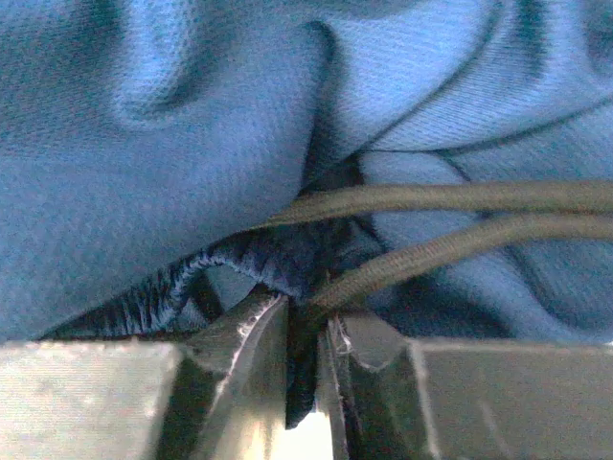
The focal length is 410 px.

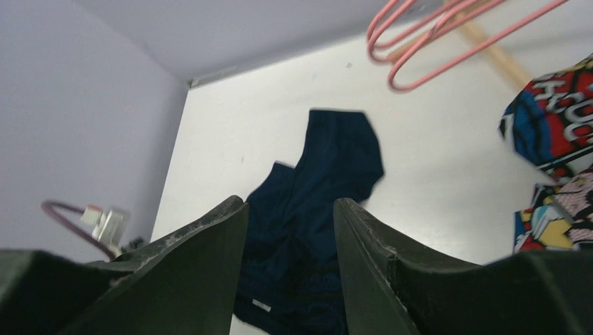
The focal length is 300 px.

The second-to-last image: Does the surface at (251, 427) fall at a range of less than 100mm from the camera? Yep
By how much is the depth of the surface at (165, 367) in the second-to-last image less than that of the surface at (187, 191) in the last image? 740mm
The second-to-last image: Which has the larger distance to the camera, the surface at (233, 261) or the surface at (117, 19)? The surface at (233, 261)
